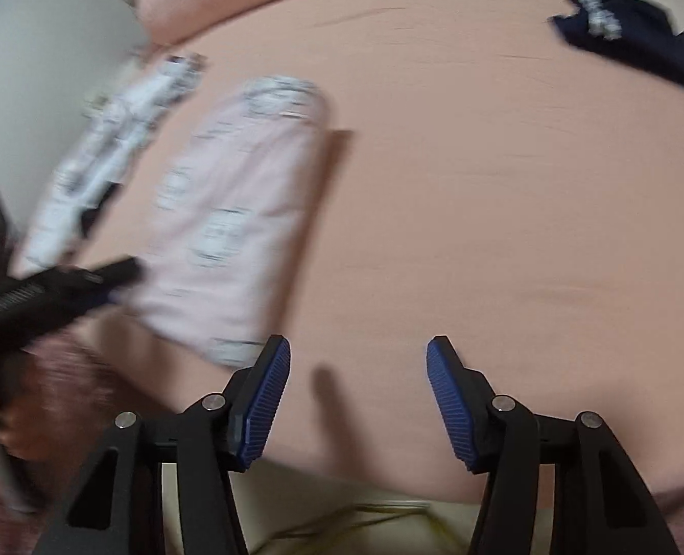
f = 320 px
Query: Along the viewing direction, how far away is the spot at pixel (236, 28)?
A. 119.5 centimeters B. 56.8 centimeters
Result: B. 56.8 centimeters
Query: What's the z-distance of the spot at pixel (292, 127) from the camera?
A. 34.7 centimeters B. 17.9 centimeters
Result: B. 17.9 centimeters
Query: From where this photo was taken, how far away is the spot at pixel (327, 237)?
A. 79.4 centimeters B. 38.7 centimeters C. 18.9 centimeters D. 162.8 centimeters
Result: C. 18.9 centimeters
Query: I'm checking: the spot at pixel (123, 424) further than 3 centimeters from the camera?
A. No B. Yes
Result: B. Yes
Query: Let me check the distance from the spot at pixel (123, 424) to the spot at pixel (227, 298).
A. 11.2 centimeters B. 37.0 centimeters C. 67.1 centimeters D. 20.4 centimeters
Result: A. 11.2 centimeters
